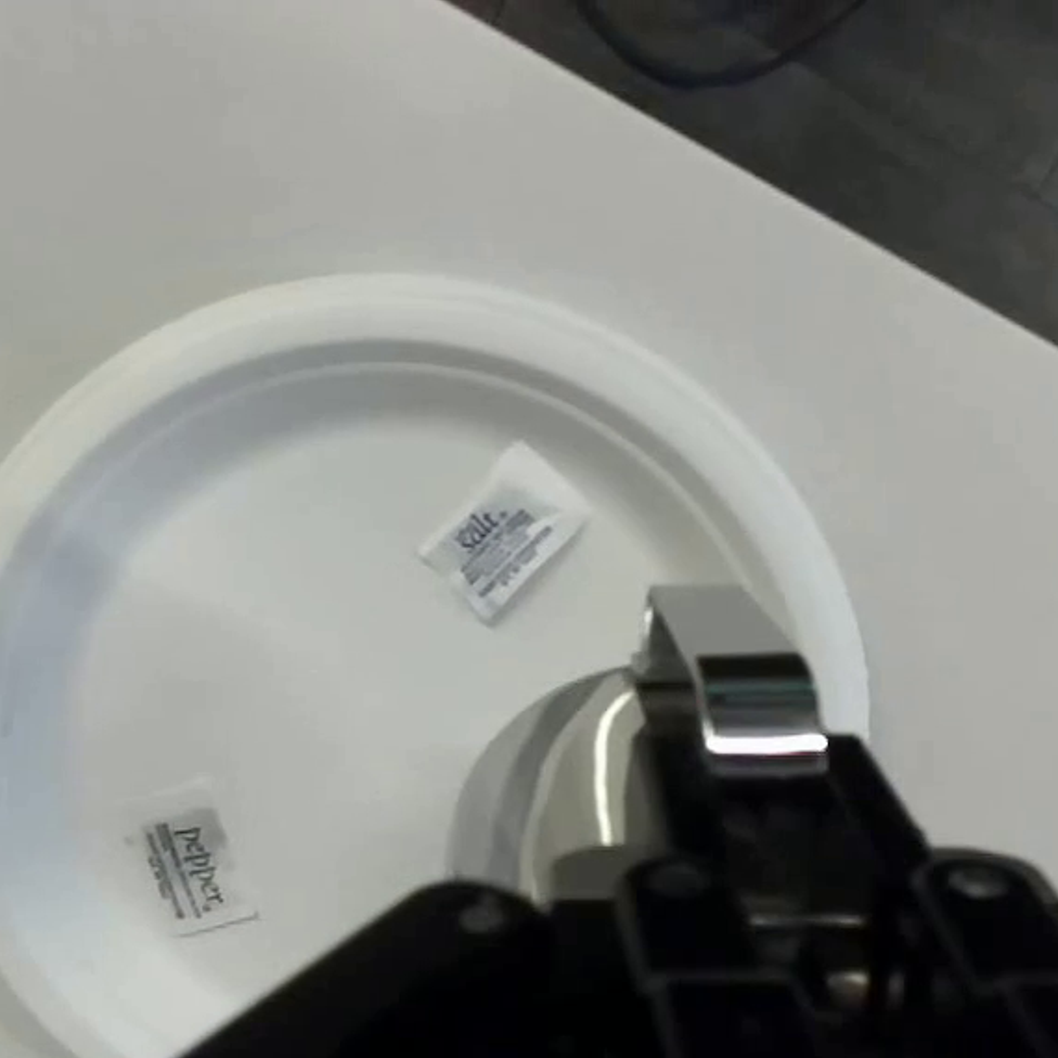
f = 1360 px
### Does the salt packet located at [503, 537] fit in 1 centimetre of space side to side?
No

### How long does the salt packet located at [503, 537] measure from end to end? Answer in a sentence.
At full length, the salt packet located at [503, 537] measures close to 3.8 centimetres.

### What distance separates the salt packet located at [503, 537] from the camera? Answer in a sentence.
Relative to the camera, the salt packet located at [503, 537] sits at a depth of 32.7 centimetres.

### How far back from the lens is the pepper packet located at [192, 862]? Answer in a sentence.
The scene depth at the pepper packet located at [192, 862] is 35.0 centimetres.

